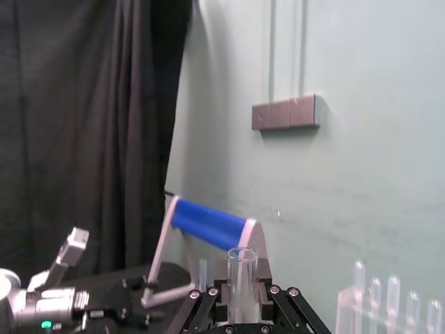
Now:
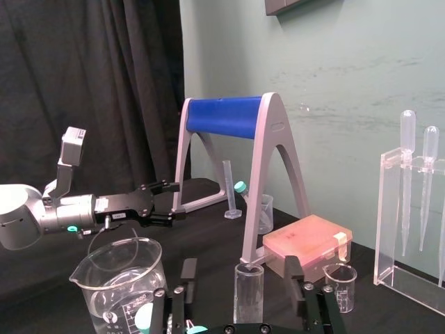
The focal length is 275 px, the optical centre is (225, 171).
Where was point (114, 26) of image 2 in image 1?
[116, 109]
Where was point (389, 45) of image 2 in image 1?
[347, 180]
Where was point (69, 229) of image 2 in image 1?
[43, 325]
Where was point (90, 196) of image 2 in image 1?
[72, 291]
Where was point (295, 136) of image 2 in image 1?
[265, 234]
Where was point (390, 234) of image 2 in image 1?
out of view
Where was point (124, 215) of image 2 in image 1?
[102, 313]
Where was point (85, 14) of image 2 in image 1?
[91, 92]
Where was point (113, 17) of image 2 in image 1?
[118, 102]
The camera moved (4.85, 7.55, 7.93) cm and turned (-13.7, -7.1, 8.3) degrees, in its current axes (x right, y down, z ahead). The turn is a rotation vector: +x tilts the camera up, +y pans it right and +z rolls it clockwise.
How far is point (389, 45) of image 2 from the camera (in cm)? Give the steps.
Match in image 1: (347, 180)
Lens distortion: small
With the camera's turn undone = (347, 180) rotated by (13.7, 7.1, -8.3) degrees = (390, 90)
Disparity in y = 90 - 45 = 45 px
Pixels from centre = 90 - 171 = -81 px
Depth = (focal length * move down - pixels from centre * move ahead) / disparity = (275 * 7.55 - (-81) * 7.93) / 45 = (2076.25 - (-642.33)) / 45 = 2718.58 / 45 = 60.4 cm
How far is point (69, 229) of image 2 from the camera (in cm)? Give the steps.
Match in image 1: (43, 325)
Lens distortion: small
With the camera's turn undone = (43, 325) rotated by (13.7, 7.1, -8.3) degrees = (119, 259)
Disparity in x = 119 - 69 = 50 px
Pixels from centre = 119 - 225 = -106 px
Depth = (focal length * move right - pixels from centre * move ahead) / disparity = (275 * 4.85 - (-106) * 7.93) / 50 = (1333.75 - (-840.58)) / 50 = 2174.33 / 50 = 43.5 cm
